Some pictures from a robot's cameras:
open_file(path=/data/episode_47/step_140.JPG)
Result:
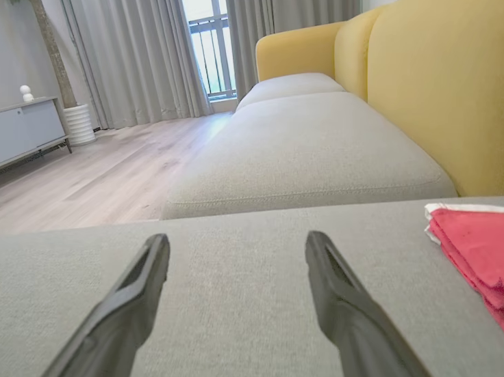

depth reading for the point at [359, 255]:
0.326 m
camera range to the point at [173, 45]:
3.638 m
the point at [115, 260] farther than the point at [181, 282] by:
0.057 m
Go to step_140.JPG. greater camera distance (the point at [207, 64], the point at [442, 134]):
the point at [207, 64]
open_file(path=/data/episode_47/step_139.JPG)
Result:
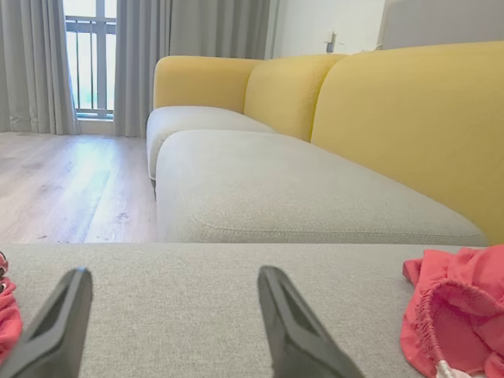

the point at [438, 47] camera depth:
1.231 m
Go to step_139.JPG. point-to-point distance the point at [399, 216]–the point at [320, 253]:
0.345 m
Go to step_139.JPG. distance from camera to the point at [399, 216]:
0.799 m
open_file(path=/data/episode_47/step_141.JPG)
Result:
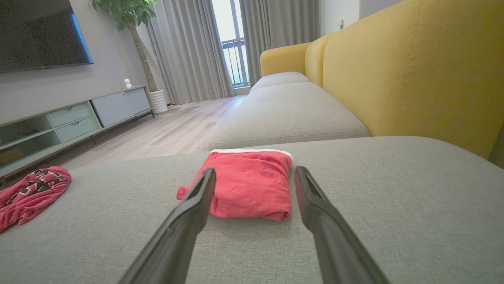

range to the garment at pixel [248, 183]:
0.251 m
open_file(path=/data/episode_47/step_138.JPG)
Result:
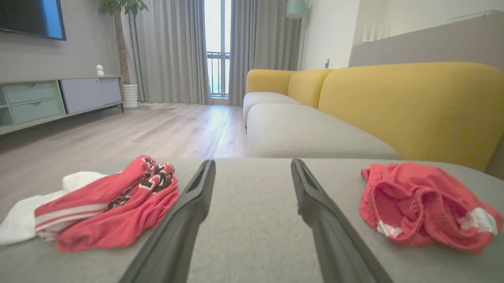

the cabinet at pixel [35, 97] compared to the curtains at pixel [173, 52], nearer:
the cabinet
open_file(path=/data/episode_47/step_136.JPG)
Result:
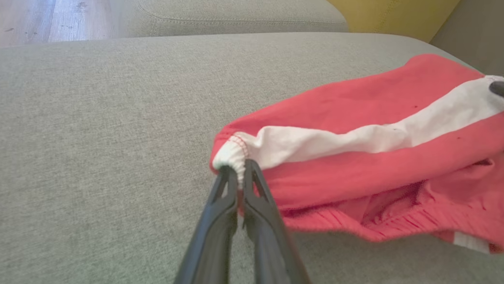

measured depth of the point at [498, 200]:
0.149 m
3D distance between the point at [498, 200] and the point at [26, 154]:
0.297 m
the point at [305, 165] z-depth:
0.132 m
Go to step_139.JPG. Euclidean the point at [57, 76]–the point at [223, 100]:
1.583 m
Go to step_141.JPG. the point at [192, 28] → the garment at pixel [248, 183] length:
4.020 m
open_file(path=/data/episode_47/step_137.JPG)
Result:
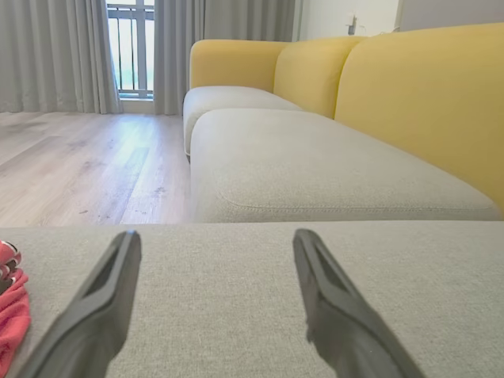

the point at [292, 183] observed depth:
0.731 m
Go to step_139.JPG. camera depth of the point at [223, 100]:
2.902 m
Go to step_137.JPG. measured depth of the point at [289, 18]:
3.648 m
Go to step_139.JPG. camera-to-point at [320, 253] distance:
0.503 m
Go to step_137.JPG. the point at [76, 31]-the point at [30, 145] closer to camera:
the point at [30, 145]
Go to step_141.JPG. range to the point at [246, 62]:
3.557 m
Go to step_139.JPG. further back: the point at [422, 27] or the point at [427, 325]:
the point at [422, 27]
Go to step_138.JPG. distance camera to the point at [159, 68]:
3.494 m
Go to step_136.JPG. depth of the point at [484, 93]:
0.215 m
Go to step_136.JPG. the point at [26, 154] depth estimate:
0.134 m
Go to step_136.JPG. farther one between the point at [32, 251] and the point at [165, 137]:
the point at [165, 137]
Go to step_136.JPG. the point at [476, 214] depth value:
0.138 m
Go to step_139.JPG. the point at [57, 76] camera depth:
3.467 m
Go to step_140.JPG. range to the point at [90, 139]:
3.304 m
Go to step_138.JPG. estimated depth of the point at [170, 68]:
3.515 m
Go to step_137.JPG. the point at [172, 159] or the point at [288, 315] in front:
the point at [288, 315]
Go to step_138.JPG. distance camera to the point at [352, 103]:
1.166 m
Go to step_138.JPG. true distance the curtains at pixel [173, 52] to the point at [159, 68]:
0.401 m
